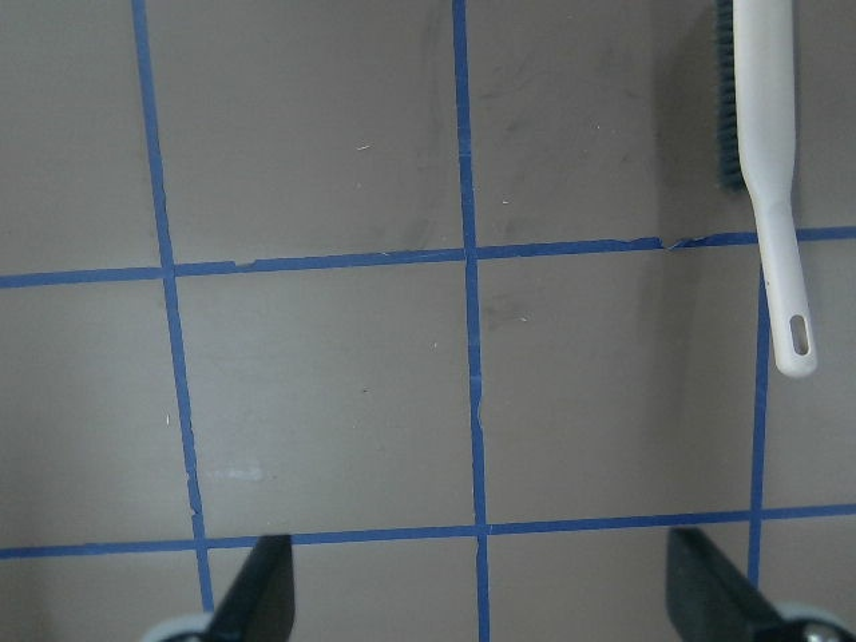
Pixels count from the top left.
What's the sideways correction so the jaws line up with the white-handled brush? 0.208 m right
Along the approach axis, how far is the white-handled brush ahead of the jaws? ~0.281 m
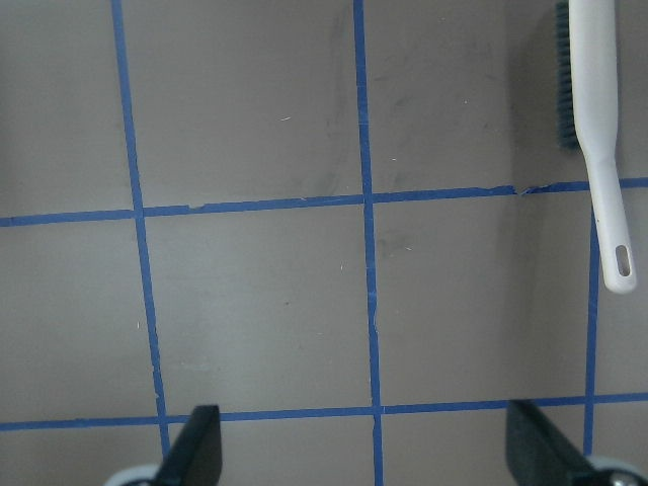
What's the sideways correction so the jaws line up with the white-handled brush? 0.222 m right
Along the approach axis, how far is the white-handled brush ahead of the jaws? ~0.283 m
